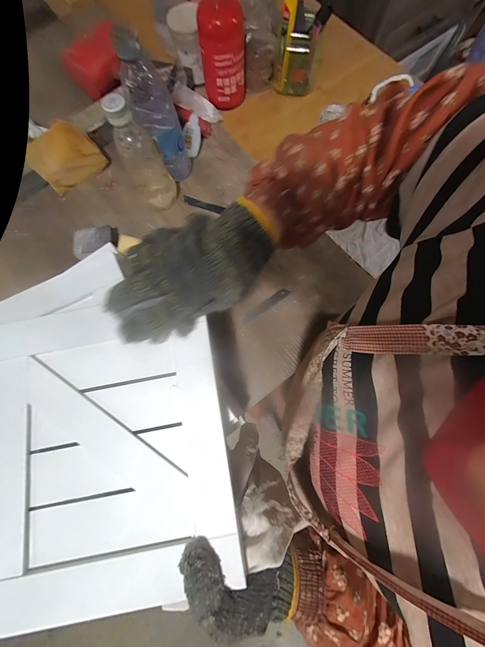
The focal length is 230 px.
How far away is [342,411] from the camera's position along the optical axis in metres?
0.210

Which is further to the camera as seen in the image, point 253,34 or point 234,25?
point 253,34

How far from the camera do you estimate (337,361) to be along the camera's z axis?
0.713 feet

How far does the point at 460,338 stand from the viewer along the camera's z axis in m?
0.143

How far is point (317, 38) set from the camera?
454 millimetres

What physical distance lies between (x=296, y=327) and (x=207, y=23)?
1.843 feet

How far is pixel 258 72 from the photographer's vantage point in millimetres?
491

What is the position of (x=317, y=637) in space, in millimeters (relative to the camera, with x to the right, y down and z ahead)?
(70, 295, 213)

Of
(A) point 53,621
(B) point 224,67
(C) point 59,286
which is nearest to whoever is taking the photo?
(A) point 53,621

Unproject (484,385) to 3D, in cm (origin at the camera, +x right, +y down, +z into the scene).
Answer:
(14.0, 3.5, 13.1)

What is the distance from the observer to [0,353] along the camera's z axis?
24.2 centimetres

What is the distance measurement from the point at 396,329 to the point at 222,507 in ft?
0.716

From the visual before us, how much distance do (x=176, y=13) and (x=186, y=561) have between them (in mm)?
862

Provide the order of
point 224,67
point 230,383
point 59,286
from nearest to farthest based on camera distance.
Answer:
point 59,286 → point 230,383 → point 224,67

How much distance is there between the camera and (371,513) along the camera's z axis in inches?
7.02

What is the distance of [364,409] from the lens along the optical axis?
0.642ft

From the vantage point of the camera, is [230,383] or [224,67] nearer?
[230,383]

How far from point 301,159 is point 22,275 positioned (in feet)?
1.688

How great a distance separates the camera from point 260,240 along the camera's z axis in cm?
19.6

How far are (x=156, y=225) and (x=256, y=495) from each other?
45.9 cm

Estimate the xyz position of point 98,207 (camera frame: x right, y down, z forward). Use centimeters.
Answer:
(-29.0, -23.4, 45.6)

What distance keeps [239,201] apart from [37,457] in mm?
311

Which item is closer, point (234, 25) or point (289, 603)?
point (289, 603)
